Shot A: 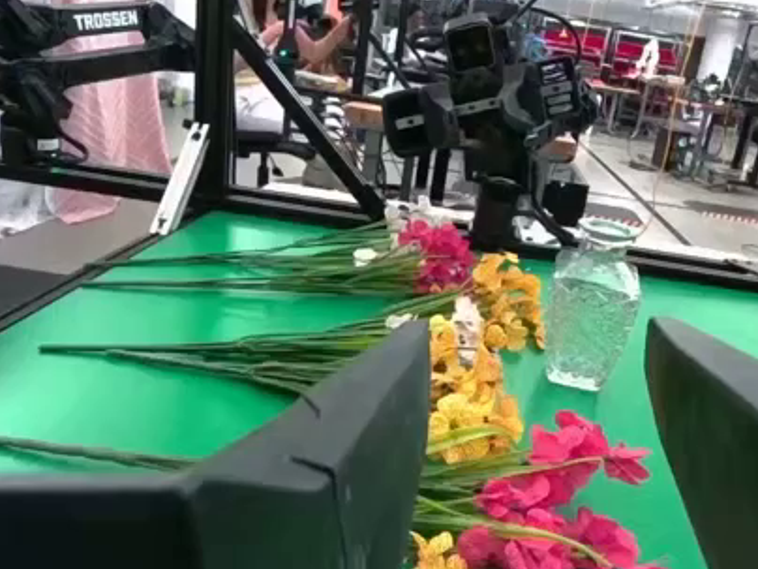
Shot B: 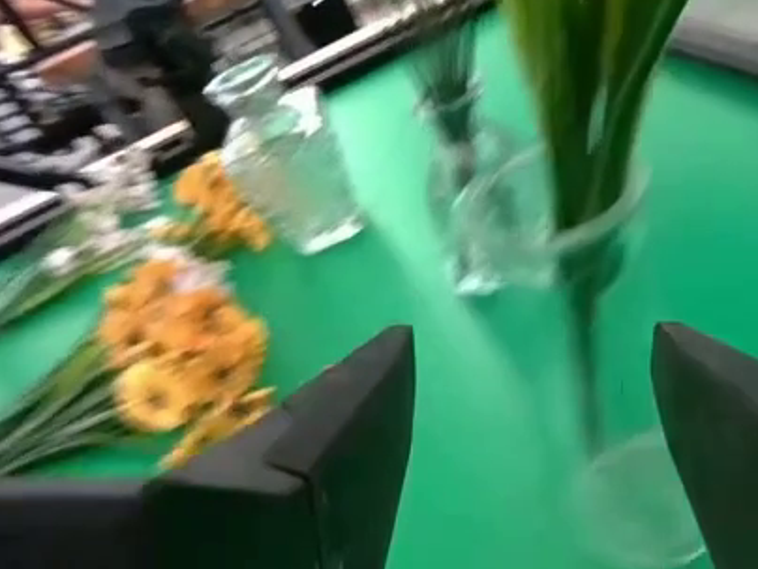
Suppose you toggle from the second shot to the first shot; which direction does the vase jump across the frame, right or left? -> Right
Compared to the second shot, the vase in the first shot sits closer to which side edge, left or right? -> Right
